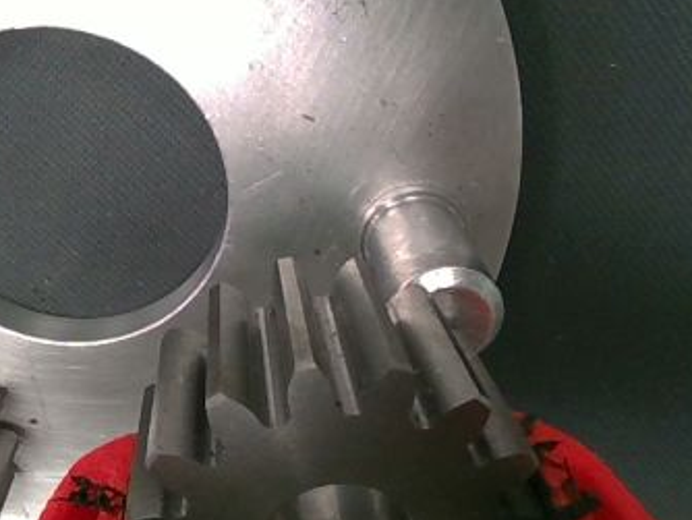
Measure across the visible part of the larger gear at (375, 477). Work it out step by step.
Physical size ≈ 3.8 cm
Edge pixels: (133, 477), (527, 477)
Apparent size = 527 − 133 = 394 px
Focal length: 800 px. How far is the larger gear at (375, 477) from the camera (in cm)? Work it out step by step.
Depth = focal length × physical size / apparent size = 800 × 3.8 / 394 = 7.7 cm
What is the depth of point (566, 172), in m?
0.126
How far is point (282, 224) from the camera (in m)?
0.122
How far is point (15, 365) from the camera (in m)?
0.132
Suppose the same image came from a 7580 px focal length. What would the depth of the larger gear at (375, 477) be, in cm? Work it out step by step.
Depth = focal length × physical size / apparent size = 7580 × 3.8 / 394 = 73.1 cm
